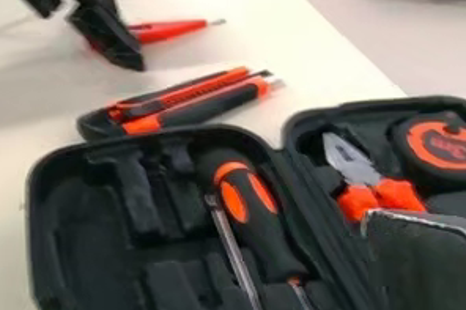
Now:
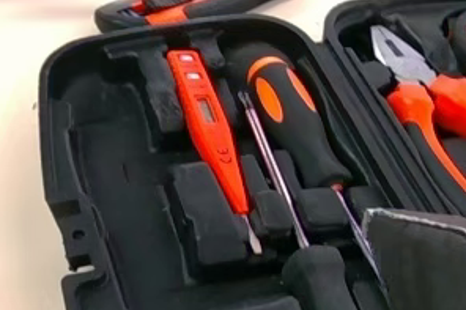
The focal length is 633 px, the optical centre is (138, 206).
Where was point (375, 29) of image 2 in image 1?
[327, 135]
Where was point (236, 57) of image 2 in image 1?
[204, 162]
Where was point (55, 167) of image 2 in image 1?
[41, 266]
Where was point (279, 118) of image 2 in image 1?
[242, 219]
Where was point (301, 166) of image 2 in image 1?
[262, 262]
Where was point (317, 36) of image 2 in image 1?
[275, 144]
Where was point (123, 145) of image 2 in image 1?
[103, 244]
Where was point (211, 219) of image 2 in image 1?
out of view
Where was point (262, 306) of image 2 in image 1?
out of view
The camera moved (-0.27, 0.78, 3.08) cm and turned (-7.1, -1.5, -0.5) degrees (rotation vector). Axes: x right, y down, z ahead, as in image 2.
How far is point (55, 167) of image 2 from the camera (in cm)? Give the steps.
Match in image 1: (41, 266)
Lens distortion: small
Corrected for the turn = (41, 266) rotated by (7.1, 1.5, 0.5) degrees = (58, 187)
Shift in y = 187 - 167 = 20 px
Pixels from centre = 187 - 206 = -19 px
Depth = (focal length * move down - pixels from centre * move ahead) / shift = (633 * 0.78 - (-19) * 3.08) / 20 = (493.74 - (-58.52)) / 20 = 552.26 / 20 = 27.6 cm
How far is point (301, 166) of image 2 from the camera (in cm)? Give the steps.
Match in image 1: (262, 262)
Lens distortion: small
Corrected for the turn = (262, 262) rotated by (7.1, 1.5, 0.5) degrees = (279, 185)
Shift in x = 279 - 301 = -22 px
Pixels from centre = 279 - 138 = 141 px
Depth = (focal length * move right - pixels from centre * move ahead) / shift = (633 * (-0.27) - 141 * 3.08) / (-22) = (-170.91 - 434.28) / (-22) = -605.19 / (-22) = 27.5 cm
